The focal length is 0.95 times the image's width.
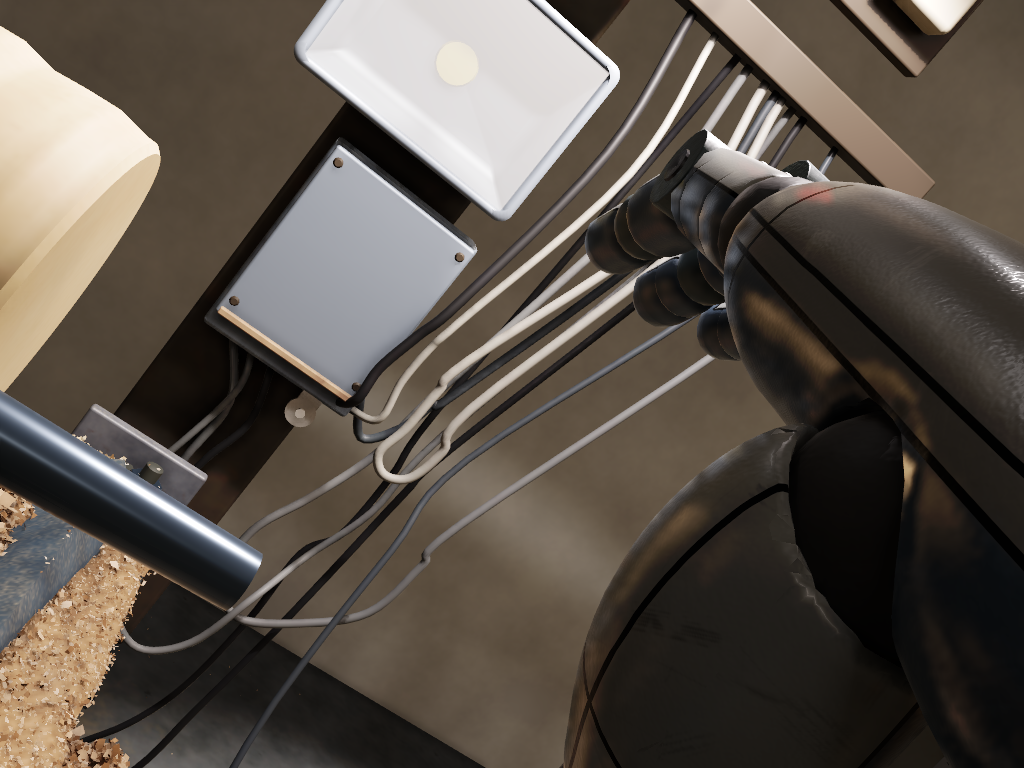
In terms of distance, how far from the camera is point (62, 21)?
176.3 centimetres

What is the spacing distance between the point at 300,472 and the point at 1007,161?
1.628 metres

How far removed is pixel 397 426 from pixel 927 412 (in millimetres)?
574

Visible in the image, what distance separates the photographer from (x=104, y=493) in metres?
0.194

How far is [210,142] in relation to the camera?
1857 millimetres

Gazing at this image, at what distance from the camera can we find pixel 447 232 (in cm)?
57.2

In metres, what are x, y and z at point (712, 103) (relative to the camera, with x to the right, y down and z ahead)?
(0.398, -0.557, 1.943)

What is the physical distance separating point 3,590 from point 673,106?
0.443 metres

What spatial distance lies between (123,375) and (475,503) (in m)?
0.779

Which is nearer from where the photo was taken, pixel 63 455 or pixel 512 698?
pixel 63 455

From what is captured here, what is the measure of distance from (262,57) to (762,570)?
191.0 centimetres

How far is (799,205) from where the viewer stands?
113 mm

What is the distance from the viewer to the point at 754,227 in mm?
118

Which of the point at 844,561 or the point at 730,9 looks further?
the point at 730,9

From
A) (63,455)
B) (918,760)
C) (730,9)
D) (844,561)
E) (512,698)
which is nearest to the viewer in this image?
(844,561)

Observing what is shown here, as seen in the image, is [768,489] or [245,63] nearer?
[768,489]

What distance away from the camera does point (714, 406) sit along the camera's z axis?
2150 millimetres

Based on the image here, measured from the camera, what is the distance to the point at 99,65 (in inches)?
70.57

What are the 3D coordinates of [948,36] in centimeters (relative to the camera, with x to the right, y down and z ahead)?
(27.1, -21.6, 60.8)

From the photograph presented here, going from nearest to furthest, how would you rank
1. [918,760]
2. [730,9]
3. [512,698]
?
1. [730,9]
2. [512,698]
3. [918,760]

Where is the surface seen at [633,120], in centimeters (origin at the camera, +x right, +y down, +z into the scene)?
(7.2, -15.7, 58.2)

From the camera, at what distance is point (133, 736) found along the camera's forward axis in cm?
168.3

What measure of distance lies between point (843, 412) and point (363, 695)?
2331 mm
